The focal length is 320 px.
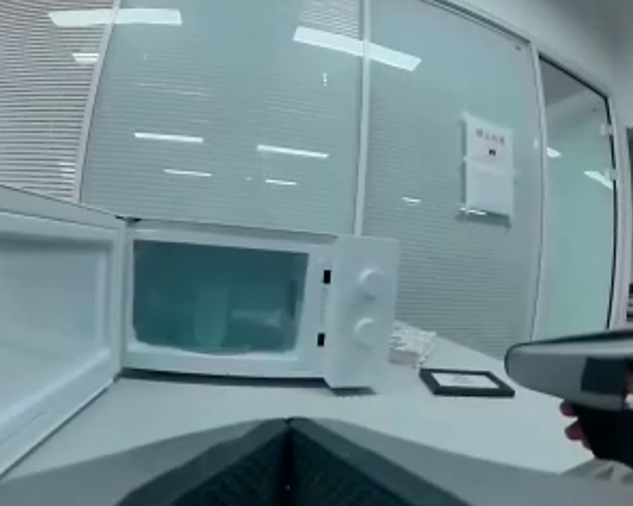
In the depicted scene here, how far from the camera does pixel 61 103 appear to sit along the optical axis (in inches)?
38.24

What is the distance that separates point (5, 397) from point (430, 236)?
1419 mm

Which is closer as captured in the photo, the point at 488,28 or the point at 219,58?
the point at 219,58

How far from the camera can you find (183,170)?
3.611 ft

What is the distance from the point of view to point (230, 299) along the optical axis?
19.99 inches

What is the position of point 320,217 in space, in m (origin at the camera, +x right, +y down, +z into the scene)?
(0.017, -0.136, 1.238)

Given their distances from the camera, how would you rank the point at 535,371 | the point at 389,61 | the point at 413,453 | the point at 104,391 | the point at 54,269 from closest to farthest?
the point at 413,453
the point at 535,371
the point at 54,269
the point at 104,391
the point at 389,61

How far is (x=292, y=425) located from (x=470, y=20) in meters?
2.085

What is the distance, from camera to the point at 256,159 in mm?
1170

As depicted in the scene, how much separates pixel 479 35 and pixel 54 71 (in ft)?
6.659

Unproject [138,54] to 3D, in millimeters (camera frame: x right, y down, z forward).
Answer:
(-681, -793, 1049)

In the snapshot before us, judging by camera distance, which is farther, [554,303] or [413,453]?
[554,303]

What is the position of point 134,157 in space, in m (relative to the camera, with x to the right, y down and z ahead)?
(-0.660, -0.357, 1.052)

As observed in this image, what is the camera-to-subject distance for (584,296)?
1784mm

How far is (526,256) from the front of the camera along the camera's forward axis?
154.4cm

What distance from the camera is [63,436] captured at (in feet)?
0.823

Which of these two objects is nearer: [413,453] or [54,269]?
[413,453]

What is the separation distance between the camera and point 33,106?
939 mm

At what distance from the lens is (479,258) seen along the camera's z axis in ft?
4.766

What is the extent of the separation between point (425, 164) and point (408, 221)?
10.77 inches

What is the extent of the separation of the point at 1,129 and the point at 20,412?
4.483ft

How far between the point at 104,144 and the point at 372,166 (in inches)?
41.13

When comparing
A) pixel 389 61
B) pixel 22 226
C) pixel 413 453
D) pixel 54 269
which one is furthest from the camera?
pixel 389 61
